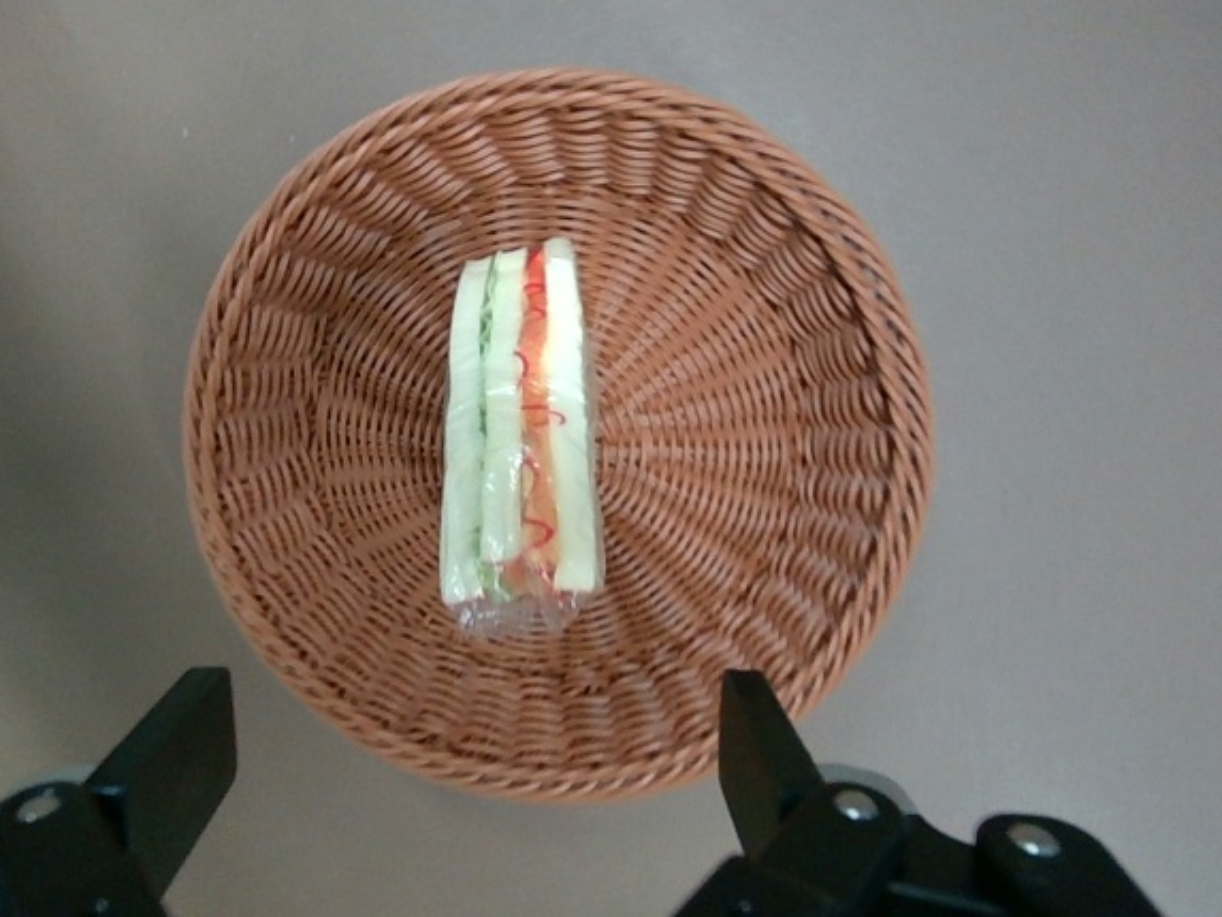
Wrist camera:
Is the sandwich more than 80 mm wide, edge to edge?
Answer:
No
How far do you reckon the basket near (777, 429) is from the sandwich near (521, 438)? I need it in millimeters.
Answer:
Approximately 135 mm
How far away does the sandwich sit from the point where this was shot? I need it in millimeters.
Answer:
Approximately 277 mm
